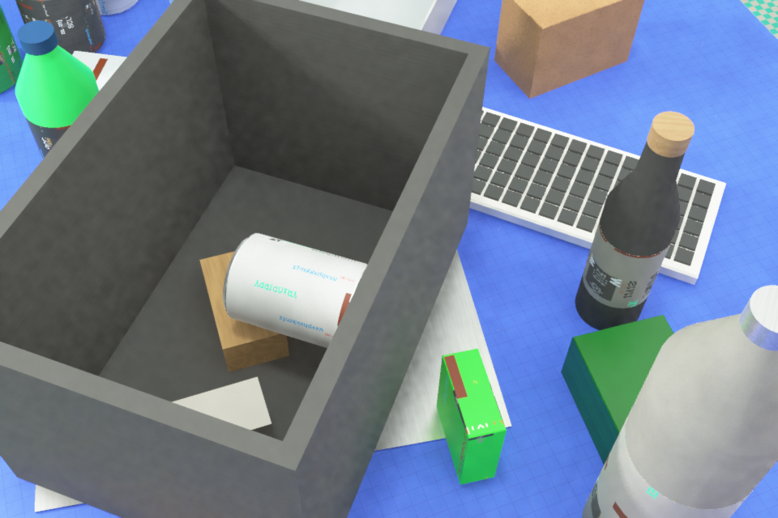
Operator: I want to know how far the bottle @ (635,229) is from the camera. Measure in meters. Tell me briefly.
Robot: Estimated at 0.70 m.
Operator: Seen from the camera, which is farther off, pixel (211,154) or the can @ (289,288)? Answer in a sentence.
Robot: Pixel (211,154) is the more distant one.
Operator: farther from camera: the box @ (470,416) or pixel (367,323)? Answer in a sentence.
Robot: My answer is the box @ (470,416).
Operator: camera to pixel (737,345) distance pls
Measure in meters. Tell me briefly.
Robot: 0.48 m from the camera.
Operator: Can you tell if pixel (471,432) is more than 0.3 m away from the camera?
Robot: yep
